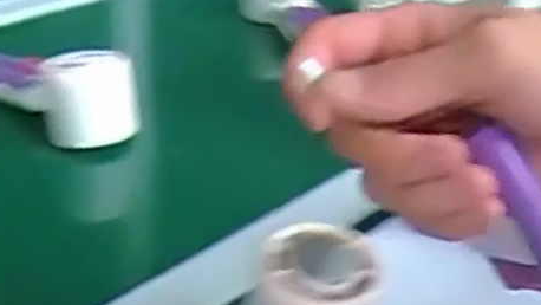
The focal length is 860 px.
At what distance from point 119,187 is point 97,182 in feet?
0.086

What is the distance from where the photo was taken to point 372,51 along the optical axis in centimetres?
28.8

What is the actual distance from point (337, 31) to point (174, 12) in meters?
0.551

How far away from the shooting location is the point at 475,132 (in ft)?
0.888

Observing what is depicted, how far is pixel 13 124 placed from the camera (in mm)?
602

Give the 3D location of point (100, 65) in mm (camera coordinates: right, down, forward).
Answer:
(-115, -59, 579)

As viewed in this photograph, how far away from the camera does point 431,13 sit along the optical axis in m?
0.284

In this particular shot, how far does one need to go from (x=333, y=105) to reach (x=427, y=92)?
2.9cm

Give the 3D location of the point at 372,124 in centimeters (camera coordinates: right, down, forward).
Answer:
(3.2, -0.9, 27.3)

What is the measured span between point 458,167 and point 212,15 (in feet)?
1.871

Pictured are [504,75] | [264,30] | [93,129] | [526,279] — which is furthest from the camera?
[264,30]

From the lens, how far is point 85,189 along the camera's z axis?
1.977 feet

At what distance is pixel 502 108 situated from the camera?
0.875ft

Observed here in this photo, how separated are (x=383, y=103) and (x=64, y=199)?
38.4 centimetres

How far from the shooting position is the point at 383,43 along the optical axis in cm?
28.7

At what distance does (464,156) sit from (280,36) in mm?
558

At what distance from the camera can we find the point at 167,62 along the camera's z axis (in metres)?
0.848

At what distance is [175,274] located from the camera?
0.468 meters

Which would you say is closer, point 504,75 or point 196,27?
point 504,75

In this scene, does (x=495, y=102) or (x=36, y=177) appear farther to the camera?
(x=36, y=177)

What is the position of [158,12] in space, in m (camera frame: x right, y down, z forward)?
(-0.108, -0.135, 0.826)

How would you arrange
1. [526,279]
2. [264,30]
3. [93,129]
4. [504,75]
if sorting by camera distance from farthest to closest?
[264,30], [93,129], [526,279], [504,75]

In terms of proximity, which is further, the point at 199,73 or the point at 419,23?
the point at 199,73
